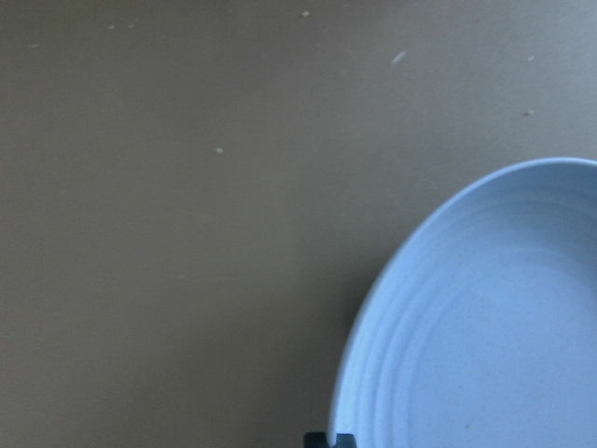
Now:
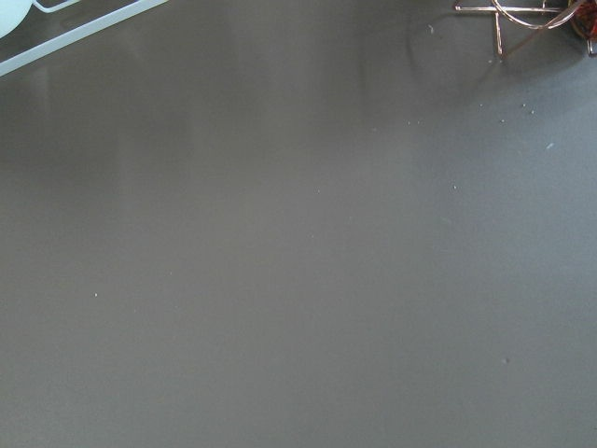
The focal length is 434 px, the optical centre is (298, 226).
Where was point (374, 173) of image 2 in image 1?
[43, 133]
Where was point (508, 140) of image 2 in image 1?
[321, 50]
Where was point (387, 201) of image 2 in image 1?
[79, 188]
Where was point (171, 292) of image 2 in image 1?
out of view
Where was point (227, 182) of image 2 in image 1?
out of view
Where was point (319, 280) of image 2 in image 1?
out of view
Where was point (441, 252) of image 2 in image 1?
[208, 280]
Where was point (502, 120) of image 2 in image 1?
[305, 14]
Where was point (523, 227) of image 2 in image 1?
[367, 211]
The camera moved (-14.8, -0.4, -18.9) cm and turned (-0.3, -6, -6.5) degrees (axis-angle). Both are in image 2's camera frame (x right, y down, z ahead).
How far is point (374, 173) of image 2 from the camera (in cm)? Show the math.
Same point in image 1: (43, 133)
Lens distortion: small
Corrected for the turn = (43, 133) rotated by (0.3, 6, 6.5) degrees = (112, 111)
Shift in x = 112 - 374 = -262 px
Pixels from centre = 112 - 298 = -186 px
Depth = (focal length * move right - pixels from centre * move ahead) / shift = (434 * (-14.8) - (-186) * (-18.9)) / (-262) = (-6423.2 - 3515.4) / (-262) = -9938.6 / (-262) = 37.9 cm
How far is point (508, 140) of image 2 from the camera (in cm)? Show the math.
Same point in image 1: (321, 50)
Lens distortion: small
Corrected for the turn = (321, 50) rotated by (0.3, 6, 6.5) degrees = (387, 51)
Shift in x = 387 - 508 = -121 px
Pixels from centre = 387 - 298 = 89 px
Depth = (focal length * move right - pixels from centre * move ahead) / shift = (434 * (-14.8) - 89 * (-18.9)) / (-121) = (-6423.2 - (-1682.1)) / (-121) = -4741.1 / (-121) = 39.2 cm
